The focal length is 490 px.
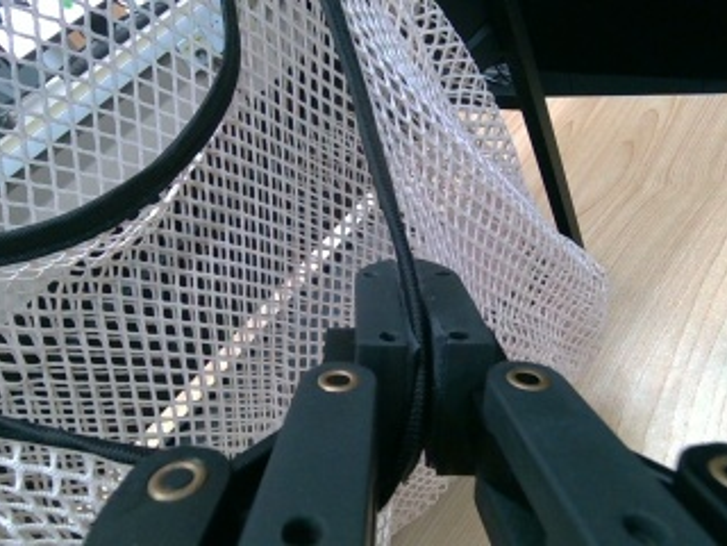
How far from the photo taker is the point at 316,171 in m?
0.195

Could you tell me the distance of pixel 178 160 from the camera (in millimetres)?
119

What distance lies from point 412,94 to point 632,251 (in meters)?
0.248

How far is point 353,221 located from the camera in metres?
0.209

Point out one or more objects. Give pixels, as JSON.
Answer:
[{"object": "black cord", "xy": [385, 194]}, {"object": "netting", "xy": [244, 249]}]

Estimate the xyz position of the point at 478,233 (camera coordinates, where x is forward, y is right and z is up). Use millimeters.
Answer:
(184, 42, 15)

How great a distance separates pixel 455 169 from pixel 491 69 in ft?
0.407

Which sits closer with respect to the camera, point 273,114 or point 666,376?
point 273,114

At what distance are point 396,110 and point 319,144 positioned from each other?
44mm

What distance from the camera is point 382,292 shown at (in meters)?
0.105

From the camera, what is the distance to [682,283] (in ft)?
1.008

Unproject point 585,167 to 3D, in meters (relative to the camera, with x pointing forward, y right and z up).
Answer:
(0.410, 0.182, 0.087)

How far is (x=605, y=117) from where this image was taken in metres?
0.439

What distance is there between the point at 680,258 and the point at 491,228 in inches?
8.00

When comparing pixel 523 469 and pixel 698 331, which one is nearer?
pixel 523 469

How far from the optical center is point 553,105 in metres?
0.485

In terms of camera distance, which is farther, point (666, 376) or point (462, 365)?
point (666, 376)

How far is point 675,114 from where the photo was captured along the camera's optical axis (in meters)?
0.404
